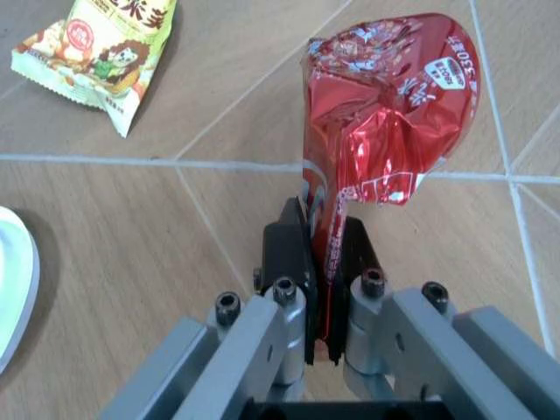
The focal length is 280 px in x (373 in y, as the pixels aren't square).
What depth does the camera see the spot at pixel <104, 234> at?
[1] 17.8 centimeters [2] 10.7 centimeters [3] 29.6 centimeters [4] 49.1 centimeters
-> 1
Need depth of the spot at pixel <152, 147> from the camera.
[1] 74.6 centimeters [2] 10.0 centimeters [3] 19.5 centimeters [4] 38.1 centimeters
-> 3
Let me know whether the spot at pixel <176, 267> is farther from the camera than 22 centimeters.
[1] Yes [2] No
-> 2
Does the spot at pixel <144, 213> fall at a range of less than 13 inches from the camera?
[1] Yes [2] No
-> 1
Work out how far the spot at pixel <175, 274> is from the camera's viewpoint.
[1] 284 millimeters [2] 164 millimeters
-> 2
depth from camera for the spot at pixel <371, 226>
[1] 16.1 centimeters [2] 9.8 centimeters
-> 1
